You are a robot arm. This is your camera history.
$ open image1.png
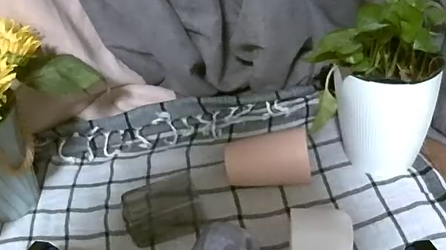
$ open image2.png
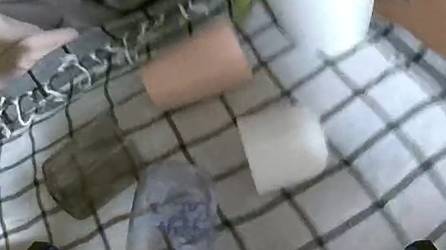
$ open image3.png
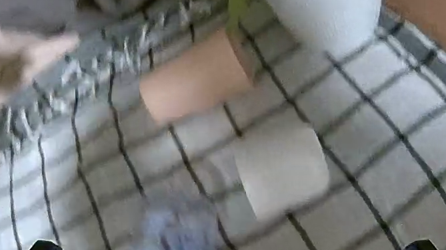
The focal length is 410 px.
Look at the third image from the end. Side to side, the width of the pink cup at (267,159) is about 7 centimeters.
